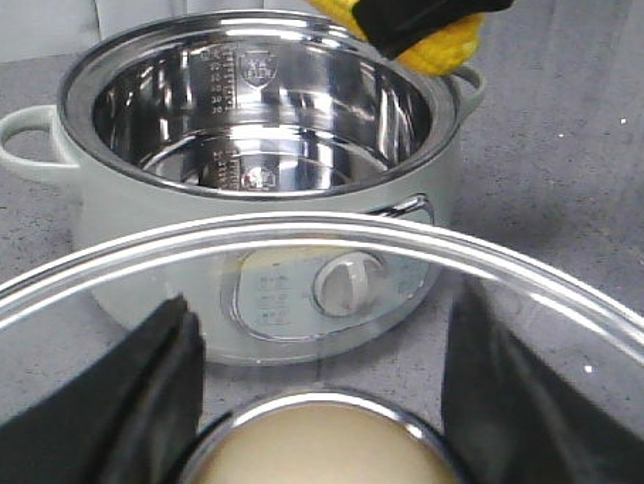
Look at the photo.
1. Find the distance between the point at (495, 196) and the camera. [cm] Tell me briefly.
Looks like 57 cm.
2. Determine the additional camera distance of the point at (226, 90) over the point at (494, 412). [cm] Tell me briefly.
By about 42 cm.
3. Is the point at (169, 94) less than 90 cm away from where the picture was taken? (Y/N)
Y
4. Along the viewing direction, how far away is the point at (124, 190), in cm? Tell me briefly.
Close to 34 cm.
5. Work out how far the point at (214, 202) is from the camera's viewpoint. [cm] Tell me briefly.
Looks like 33 cm.
